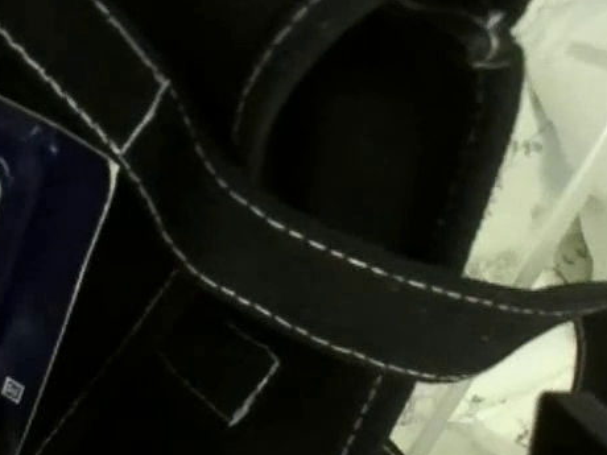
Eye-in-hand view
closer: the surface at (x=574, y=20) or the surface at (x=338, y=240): The surface at (x=338, y=240)
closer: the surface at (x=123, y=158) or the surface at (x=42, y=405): The surface at (x=123, y=158)
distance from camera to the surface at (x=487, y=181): 24.3 centimetres
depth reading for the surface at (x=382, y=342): 24.0 centimetres
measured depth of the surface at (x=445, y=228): 24.6 centimetres
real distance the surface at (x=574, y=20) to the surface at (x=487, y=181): 41.1 centimetres
